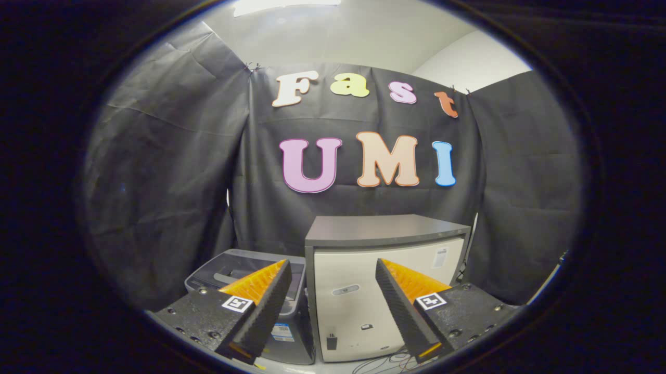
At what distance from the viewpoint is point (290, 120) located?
29.29 inches

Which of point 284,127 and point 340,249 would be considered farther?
point 284,127

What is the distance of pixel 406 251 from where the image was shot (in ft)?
0.96

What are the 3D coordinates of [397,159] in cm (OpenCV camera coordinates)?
(28.4, -18.6, 75.9)

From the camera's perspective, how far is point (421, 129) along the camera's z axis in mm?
777

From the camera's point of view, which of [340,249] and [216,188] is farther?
[216,188]

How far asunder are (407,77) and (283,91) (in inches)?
31.38

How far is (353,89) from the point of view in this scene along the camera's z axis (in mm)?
759

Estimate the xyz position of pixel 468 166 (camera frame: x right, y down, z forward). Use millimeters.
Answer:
(766, -183, 767)

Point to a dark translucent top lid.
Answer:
(244, 267)

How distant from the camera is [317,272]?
0.936 feet

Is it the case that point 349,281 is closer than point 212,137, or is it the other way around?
point 349,281

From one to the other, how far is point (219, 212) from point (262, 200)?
0.753ft

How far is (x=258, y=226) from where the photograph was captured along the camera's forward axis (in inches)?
29.58

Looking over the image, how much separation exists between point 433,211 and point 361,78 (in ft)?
3.09

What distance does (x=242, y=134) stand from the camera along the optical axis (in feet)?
2.38

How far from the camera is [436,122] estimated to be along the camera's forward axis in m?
0.79

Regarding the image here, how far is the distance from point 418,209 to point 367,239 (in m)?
0.59
